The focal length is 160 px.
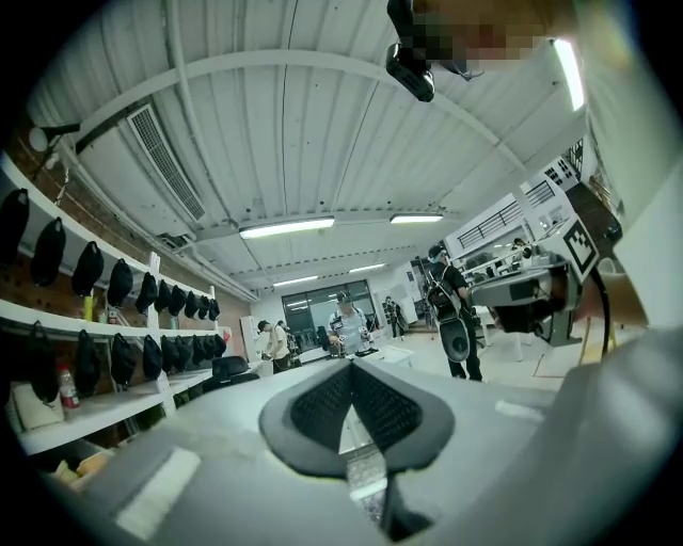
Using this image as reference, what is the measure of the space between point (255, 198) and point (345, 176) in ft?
3.730

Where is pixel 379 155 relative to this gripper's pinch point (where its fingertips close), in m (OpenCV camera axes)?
(0.384, -1.475, 1.465)

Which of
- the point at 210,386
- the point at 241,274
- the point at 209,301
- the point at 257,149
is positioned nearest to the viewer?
the point at 210,386

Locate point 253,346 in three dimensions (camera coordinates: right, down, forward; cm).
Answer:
(-231.1, 171.6, 356.6)

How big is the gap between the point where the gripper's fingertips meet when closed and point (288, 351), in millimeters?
3119

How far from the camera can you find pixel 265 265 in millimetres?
3487

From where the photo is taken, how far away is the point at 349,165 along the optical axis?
1648 millimetres

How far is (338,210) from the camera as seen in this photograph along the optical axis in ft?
7.882

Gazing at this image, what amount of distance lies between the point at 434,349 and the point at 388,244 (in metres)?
2.793

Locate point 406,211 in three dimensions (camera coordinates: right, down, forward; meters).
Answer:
(1.155, -1.267, 2.836)

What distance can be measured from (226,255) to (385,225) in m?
3.166

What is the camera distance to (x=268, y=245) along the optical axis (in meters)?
2.787

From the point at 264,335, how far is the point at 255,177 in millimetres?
4037

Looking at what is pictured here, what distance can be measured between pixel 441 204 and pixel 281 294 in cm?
486.3

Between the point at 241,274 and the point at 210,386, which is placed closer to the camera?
the point at 210,386

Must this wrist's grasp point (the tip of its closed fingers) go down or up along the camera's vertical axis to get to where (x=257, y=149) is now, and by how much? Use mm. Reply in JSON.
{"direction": "up", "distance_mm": 1248}

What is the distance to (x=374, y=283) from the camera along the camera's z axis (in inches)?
203.24

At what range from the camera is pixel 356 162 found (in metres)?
1.626

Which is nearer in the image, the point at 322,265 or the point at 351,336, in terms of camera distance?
the point at 351,336

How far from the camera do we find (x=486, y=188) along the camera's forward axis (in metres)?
2.394

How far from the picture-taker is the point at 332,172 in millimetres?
1690

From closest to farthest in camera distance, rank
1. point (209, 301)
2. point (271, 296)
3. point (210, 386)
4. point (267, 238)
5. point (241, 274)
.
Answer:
point (210, 386)
point (209, 301)
point (267, 238)
point (241, 274)
point (271, 296)

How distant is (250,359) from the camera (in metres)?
3.428

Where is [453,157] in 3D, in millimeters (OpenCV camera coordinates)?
(1489, -1677, 1672)

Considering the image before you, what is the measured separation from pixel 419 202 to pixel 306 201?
199.8 centimetres

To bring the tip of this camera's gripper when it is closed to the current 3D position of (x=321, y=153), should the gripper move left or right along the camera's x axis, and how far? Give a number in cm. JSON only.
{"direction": "left", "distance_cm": 25.2}

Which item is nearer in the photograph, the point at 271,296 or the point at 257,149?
the point at 257,149
